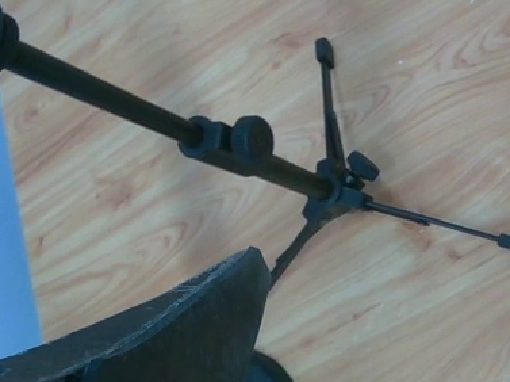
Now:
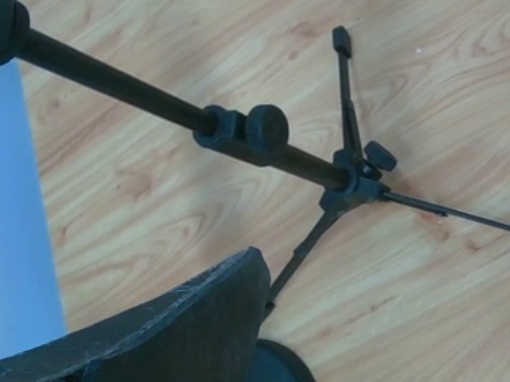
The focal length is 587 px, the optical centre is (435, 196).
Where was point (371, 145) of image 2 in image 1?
[354, 155]
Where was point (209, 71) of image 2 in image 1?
[190, 80]
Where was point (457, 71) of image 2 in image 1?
[439, 82]
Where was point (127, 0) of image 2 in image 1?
[108, 9]
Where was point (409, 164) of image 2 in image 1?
[391, 174]
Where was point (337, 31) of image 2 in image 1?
[320, 42]
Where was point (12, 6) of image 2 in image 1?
[2, 19]
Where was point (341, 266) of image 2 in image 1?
[324, 275]
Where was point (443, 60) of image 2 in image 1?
[424, 71]
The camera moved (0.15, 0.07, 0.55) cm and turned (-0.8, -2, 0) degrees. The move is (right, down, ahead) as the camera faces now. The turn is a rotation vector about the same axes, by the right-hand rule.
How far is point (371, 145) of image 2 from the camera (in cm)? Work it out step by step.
Same point in image 1: (354, 155)
Lens distortion: small
Without the rotation = (354, 155) rotated by (0.8, 2, 0) degrees = (375, 147)
Shift in x = 375 − 371 = 4 px, too small to triangulate
Estimated depth ≈ 36.0 cm
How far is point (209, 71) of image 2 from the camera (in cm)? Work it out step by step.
Same point in image 1: (190, 80)
Lens distortion: small
Without the rotation = (190, 80) rotated by (0.8, 2, 0) degrees = (213, 73)
Shift in x = 213 − 209 = 4 px, too small to triangulate
Estimated depth ≈ 46.7 cm
